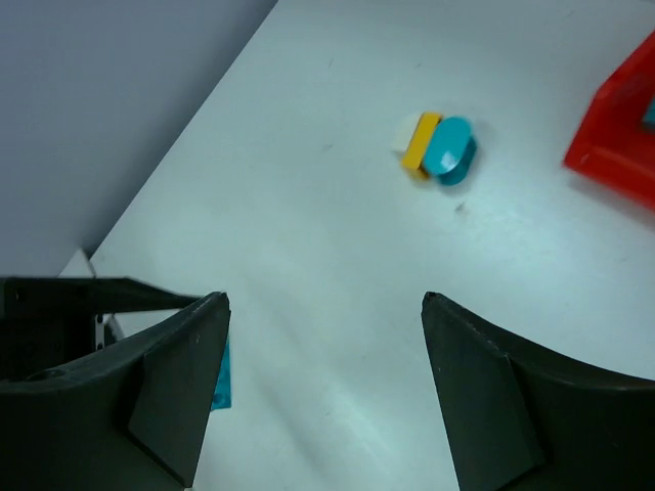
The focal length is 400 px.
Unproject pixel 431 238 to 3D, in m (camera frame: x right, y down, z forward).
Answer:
(0.109, -0.005, 0.411)

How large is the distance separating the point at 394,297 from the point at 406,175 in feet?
0.45

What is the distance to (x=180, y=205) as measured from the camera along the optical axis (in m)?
0.63

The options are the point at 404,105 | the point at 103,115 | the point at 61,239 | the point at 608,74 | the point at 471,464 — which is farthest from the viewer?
the point at 61,239

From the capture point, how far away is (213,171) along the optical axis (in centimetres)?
61.6

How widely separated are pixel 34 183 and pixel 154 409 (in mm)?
697

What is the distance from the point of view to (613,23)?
0.38 metres

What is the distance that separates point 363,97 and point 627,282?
13.62 inches

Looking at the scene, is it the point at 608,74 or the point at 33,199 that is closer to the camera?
the point at 608,74

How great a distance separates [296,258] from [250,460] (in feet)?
0.76

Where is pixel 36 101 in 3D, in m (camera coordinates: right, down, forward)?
(-0.411, -0.203, 0.569)

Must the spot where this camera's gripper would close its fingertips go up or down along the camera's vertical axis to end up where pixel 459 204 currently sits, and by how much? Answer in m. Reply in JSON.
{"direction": "up", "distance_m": 0.061}

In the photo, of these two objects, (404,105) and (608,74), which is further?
(404,105)

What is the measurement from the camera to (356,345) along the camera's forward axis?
1.372ft

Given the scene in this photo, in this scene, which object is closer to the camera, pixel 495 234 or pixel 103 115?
pixel 495 234

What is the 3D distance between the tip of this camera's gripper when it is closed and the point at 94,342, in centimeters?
21.9

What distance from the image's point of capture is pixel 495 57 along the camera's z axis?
0.43m

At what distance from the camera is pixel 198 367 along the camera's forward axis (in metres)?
0.12

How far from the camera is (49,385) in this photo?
2.54 inches

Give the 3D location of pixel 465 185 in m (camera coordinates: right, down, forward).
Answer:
(0.143, -0.059, 0.408)

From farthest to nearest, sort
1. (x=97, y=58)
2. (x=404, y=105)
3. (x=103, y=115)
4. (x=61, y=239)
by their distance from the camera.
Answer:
1. (x=61, y=239)
2. (x=103, y=115)
3. (x=97, y=58)
4. (x=404, y=105)

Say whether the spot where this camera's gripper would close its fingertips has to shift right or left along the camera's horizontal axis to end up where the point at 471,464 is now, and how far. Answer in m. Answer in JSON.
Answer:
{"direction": "right", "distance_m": 0.037}

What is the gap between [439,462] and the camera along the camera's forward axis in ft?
1.14

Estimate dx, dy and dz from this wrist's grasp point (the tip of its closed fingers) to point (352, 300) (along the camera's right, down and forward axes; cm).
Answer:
(3.1, 4.0, 28.6)

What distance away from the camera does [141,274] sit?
24.96 inches

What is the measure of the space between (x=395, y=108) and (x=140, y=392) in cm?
45.7

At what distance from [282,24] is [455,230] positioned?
453 millimetres
